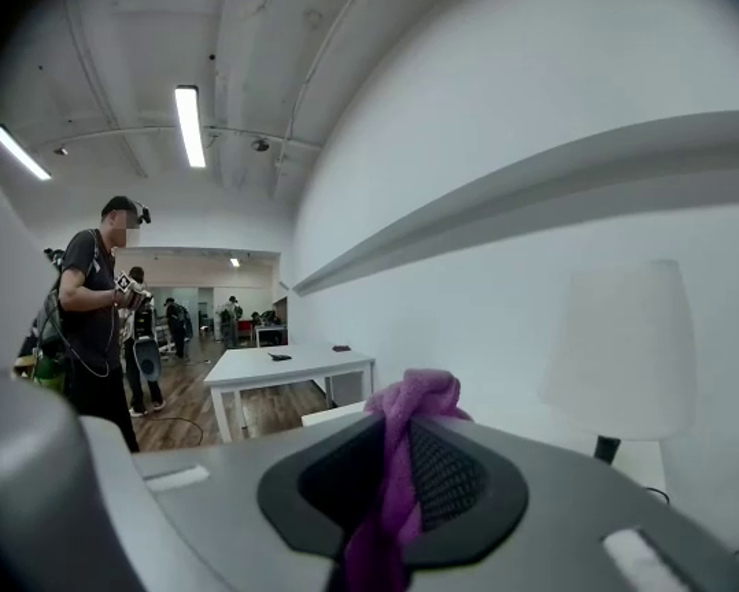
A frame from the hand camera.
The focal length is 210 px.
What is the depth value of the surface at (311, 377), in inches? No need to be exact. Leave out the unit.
45

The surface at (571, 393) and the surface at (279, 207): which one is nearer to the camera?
surface at (571, 393)

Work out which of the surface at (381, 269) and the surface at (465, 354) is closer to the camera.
surface at (465, 354)

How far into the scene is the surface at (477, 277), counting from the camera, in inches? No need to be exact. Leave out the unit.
27

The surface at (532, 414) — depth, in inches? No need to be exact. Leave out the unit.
18

